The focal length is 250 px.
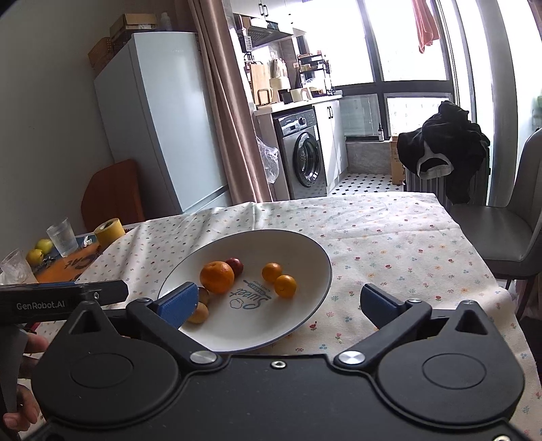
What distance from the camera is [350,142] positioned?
2.678 metres

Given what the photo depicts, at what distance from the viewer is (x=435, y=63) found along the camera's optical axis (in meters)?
1.795

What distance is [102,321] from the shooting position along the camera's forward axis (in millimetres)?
65

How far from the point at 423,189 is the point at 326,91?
6.017 ft

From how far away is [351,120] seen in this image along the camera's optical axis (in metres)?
2.676

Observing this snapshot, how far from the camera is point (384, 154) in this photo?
2.465 metres

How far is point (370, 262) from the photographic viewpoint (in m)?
0.315

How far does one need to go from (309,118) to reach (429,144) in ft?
3.951

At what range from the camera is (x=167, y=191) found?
3.490ft

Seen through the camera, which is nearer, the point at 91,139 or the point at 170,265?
the point at 170,265

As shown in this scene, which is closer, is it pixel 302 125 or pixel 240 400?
pixel 240 400

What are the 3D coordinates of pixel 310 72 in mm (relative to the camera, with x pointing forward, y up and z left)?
(2472, 1708, -371)

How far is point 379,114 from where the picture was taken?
2.440m

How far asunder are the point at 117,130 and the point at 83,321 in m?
1.368

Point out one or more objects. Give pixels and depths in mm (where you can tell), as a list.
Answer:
- fridge (159,119): 932 mm
- grey chair (501,231)
- small oranges (272,272): 305 mm
- dark red fruit (235,265): 336 mm
- yellowish-brown fruits (200,314)
- ribbed glass (63,236)

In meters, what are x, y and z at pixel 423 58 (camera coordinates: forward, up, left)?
(1.831, 1.671, -1.479)

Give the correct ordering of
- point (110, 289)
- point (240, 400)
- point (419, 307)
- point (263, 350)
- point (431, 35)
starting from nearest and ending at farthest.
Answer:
point (240, 400) → point (419, 307) → point (110, 289) → point (263, 350) → point (431, 35)

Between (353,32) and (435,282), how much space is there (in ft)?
9.493
